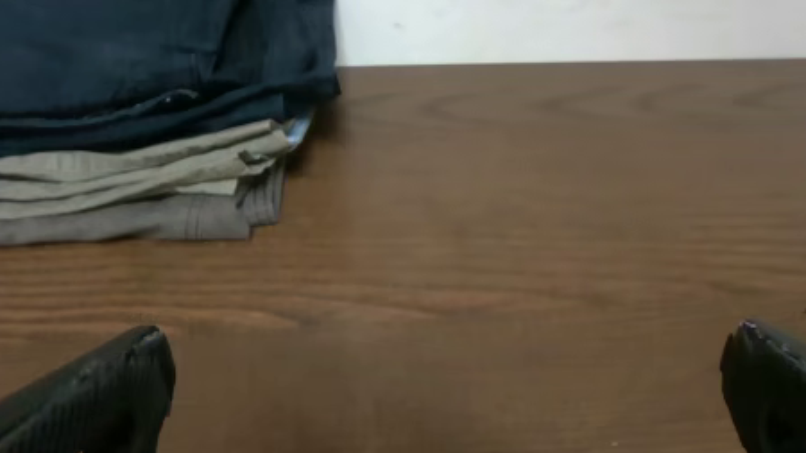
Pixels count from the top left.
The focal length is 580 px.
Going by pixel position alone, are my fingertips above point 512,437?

Yes.

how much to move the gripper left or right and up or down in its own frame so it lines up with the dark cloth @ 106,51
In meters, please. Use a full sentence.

To center the dark cloth @ 106,51 on the tool axis, the gripper moves 0.246 m left and 0.047 m down.

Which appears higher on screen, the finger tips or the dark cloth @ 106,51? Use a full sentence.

In the picture, the dark cloth @ 106,51 appears higher than the finger tips.

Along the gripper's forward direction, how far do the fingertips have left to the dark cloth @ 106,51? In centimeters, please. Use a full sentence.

Depth-wise, along the approach, the dark cloth @ 106,51 lies in front of the fingers by 32.9 cm.

